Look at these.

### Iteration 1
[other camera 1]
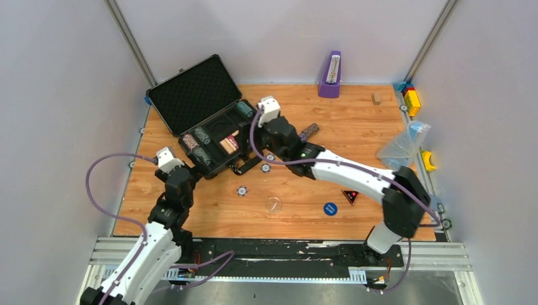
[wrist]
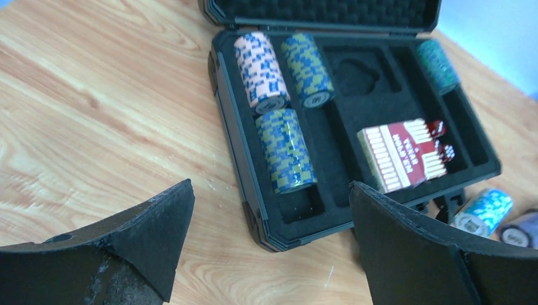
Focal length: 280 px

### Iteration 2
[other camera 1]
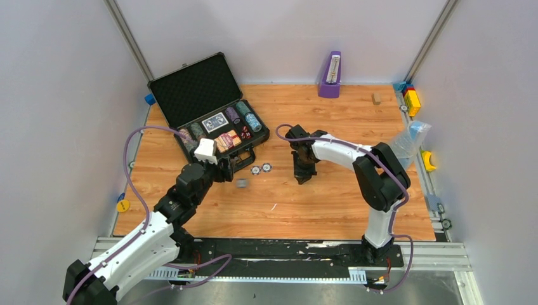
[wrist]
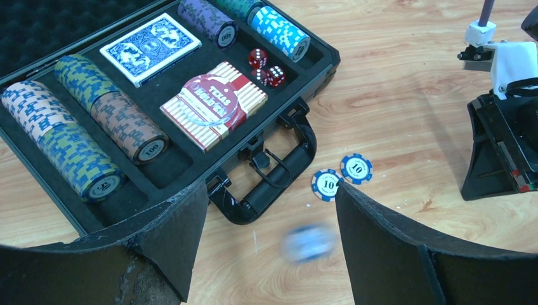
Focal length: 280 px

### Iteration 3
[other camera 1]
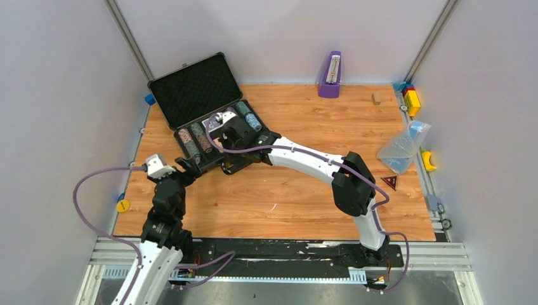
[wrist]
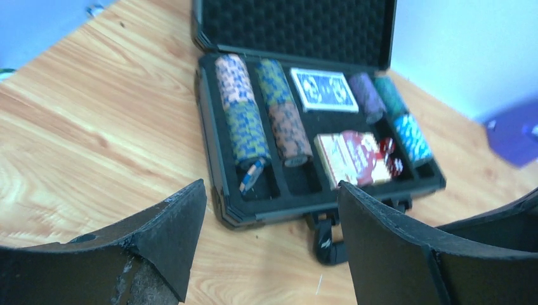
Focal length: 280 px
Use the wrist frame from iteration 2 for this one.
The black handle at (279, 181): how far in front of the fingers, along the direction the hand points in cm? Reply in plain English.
Approximately 8.1 centimetres.
